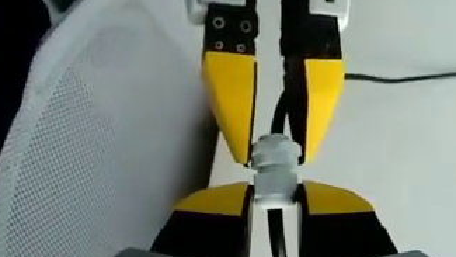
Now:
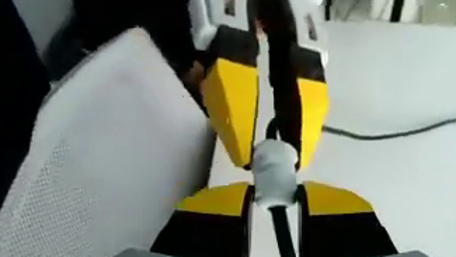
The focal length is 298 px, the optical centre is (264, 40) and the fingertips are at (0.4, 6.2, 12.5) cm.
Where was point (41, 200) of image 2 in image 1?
[41, 151]
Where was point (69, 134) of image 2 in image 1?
[70, 75]
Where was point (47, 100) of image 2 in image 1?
[44, 39]
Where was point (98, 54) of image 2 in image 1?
out of view
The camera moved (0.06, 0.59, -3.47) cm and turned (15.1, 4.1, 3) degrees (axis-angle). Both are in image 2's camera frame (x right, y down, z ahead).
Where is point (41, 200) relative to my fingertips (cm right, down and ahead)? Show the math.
Match in image 1: (41, 151)
Lens distortion: too large to triangulate
Depth by eye ≈ 17.0 cm
Right of the camera ≈ -18.8 cm
Down from the camera ≈ 13.5 cm
From the fingertips = (right, down, depth) - fingertips = (-18.8, 13.5, 17.0) - (0.4, 6.2, 12.5) = (-19.2, 7.3, 4.5) cm
Would closing now pinch that exact spot? no
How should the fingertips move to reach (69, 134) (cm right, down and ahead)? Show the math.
Match in image 1: (70, 75)
Lens distortion: too large to triangulate
Depth by eye ≈ 22.7 cm
Right of the camera ≈ -18.5 cm
Down from the camera ≈ 8.9 cm
From the fingertips = (right, down, depth) - fingertips = (-18.5, 8.9, 22.7) - (0.4, 6.2, 12.5) = (-18.9, 2.7, 10.2) cm
Would closing now pinch that exact spot? no
